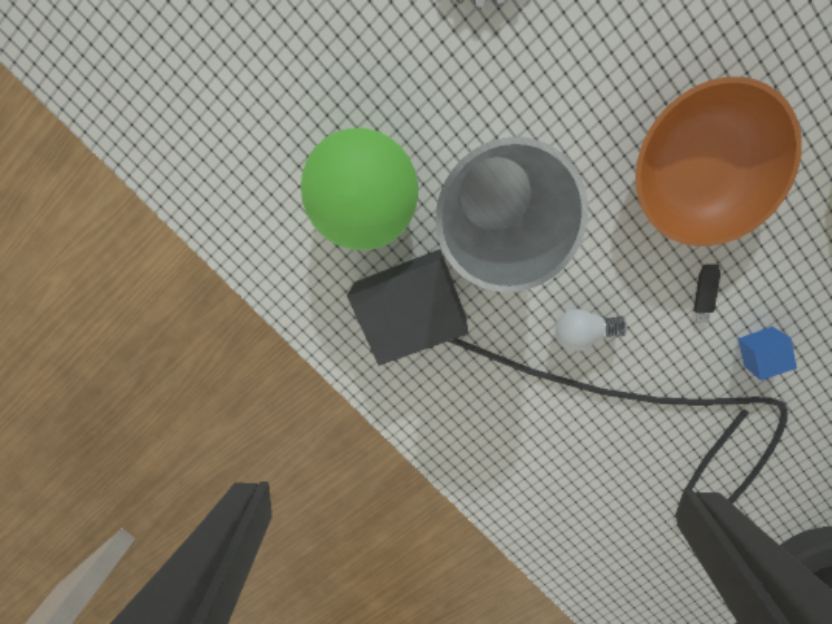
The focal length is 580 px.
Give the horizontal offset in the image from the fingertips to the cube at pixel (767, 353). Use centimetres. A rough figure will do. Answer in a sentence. The left-right offset of the cube at pixel (767, 353) with respect to the end effector is 21 centimetres right.
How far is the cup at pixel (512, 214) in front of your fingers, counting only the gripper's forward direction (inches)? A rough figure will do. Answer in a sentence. Looking down the gripper's axis, the fingertips are behind the cup at pixel (512, 214) by 11 inches.
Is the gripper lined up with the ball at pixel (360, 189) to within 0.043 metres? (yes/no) No.
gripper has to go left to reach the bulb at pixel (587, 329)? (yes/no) No.
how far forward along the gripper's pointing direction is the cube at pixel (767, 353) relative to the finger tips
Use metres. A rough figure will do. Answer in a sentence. In the gripper's forward direction, the gap from the tips to the cube at pixel (767, 353) measures 0.25 metres.
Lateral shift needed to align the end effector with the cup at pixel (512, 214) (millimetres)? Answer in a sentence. The left/right gap between the gripper fingers and the cup at pixel (512, 214) measures 42 millimetres right.
